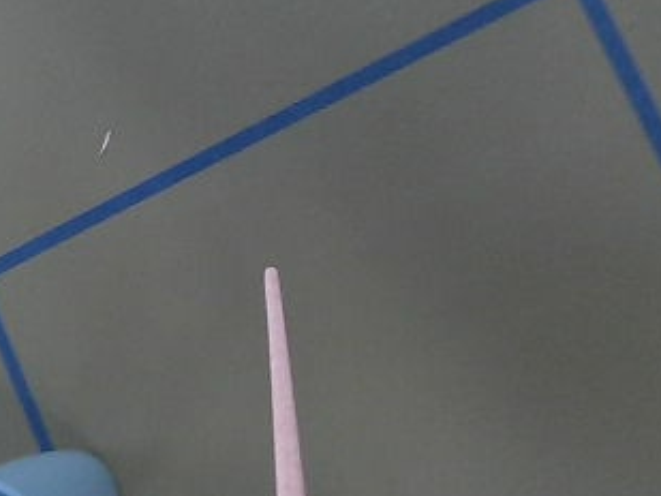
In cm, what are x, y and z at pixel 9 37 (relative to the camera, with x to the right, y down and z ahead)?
(-19.4, -12.8, 58.2)

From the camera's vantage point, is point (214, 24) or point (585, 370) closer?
point (585, 370)

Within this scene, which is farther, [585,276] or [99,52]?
[99,52]

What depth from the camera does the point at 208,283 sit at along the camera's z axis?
562 mm

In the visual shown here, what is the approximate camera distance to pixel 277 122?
0.545 metres

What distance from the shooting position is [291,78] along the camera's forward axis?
1.776 ft

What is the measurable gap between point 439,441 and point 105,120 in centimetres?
26.1

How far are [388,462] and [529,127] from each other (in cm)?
19.3

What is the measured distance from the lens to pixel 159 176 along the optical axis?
565 millimetres

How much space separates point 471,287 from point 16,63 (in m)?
0.300

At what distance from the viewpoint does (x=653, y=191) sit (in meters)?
0.503

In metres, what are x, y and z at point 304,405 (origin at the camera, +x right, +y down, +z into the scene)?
(-0.015, 0.087, 0.554)

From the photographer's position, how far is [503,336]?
1.721ft

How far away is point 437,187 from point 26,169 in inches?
9.73

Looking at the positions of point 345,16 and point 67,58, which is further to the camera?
point 67,58

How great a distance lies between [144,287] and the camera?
0.572 m

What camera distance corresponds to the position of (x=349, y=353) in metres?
0.545

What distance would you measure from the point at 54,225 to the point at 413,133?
22.2 cm

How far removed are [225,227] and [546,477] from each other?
21.5 cm

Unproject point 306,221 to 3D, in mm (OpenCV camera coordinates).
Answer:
(-13, -15, 545)

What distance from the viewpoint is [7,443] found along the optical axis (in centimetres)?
60.3
